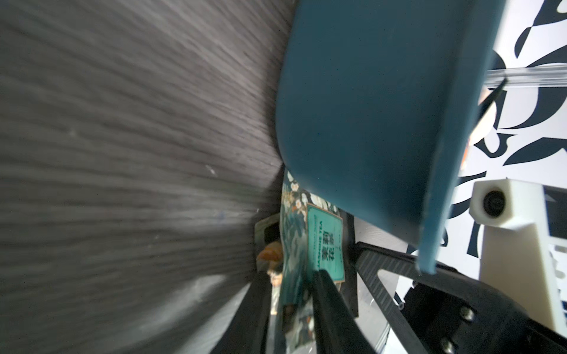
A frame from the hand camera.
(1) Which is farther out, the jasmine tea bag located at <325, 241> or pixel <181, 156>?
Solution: the jasmine tea bag located at <325, 241>
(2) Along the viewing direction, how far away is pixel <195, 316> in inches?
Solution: Close to 3.0 in.
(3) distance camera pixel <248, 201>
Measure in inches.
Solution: Around 3.4 in.
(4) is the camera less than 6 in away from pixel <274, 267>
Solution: yep
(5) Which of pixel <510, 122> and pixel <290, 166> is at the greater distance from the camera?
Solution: Looks like pixel <510, 122>.
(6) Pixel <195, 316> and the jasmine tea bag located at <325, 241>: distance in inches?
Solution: I'd say 2.6 in.
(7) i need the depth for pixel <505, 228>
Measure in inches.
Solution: Depth: 5.4 in.
